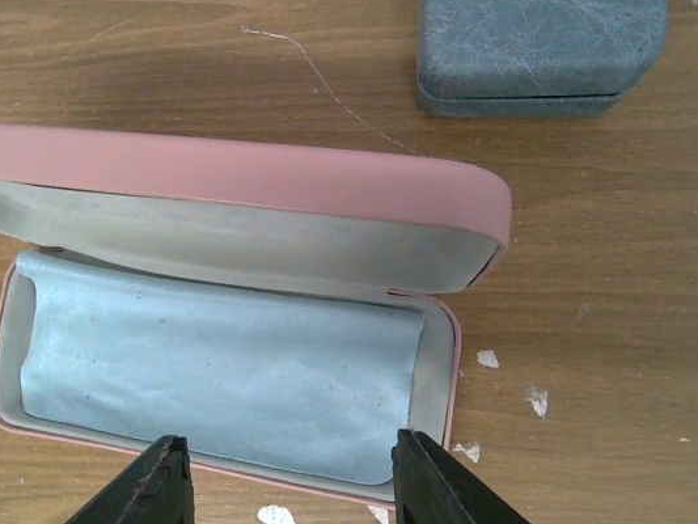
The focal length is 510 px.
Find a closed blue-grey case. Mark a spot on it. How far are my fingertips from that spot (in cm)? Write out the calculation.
Where the fingertips would meet: pixel (292, 462), depth ~ 9.6 cm
Closed blue-grey case: pixel (537, 36), depth ~ 14.5 cm
Forward = object depth - fingertip depth = 14.5 - 9.6 = 4.9 cm
Right of the fingertips ~ 7.0 cm
Down from the fingertips ~ -10.5 cm
Total distance = sqrt(forward**2 + right**2 + down**2) = sqrt(4.9**2 + 7.0**2 + (-10.5)**2) = 13.5 cm
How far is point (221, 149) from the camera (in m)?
0.106
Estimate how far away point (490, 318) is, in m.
0.172
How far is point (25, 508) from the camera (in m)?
0.195
